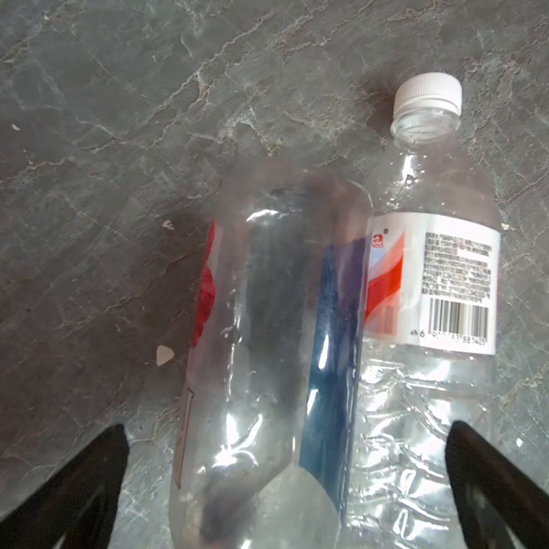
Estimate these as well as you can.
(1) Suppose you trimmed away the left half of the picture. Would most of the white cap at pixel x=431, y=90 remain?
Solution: yes
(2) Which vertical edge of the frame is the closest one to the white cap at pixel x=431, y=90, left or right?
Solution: right
